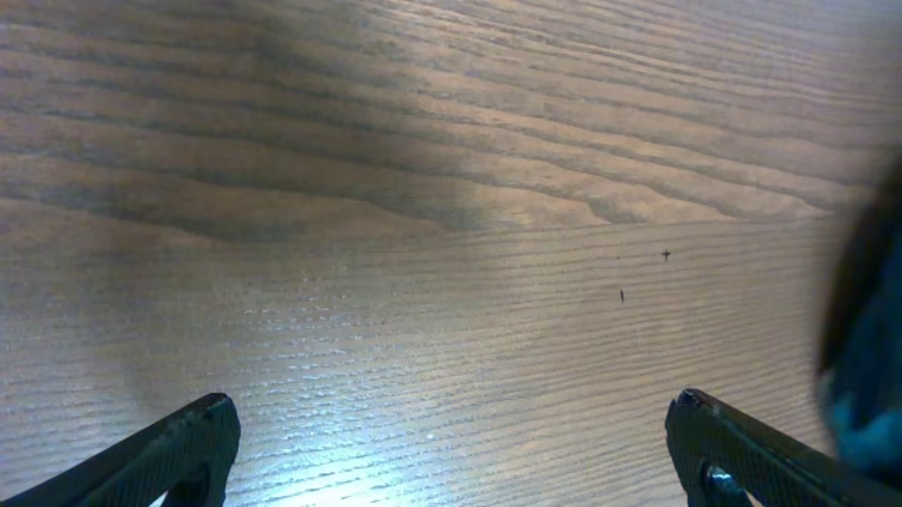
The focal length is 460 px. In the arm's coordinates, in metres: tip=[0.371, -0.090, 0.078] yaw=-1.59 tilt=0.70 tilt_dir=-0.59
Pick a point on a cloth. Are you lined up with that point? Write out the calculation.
Cloth: at (863, 354)
Going straight down, the gripper lands at: (356, 366)
Gap right in the image ≈ 0.316 m
Gap up in the image ≈ -0.006 m (measured in the arm's xy plane; from this camera angle, the point appears above the landing spot)
Image right, in the arm's axes = (cos(yaw), sin(yaw)) = (cos(-1.59), sin(-1.59)) = (-0.019, -1.000)
Image up, in the arm's axes = (-sin(yaw), cos(yaw)) = (1.000, -0.019)
Move = gap right × image right + gap up × image up = 0.316 × (-0.019, -1.000) + (-0.006) × (1.000, -0.019) = (-0.012, -0.316) m
Goal = tip + move = (0.371, -0.090) + (-0.012, -0.316) = (0.359, -0.406) m
Length of the move = √((-0.012)² + (-0.316)²) = 0.316 m
Lined up (within 0.02 m)? 0.316 ≥ 0.02, so no
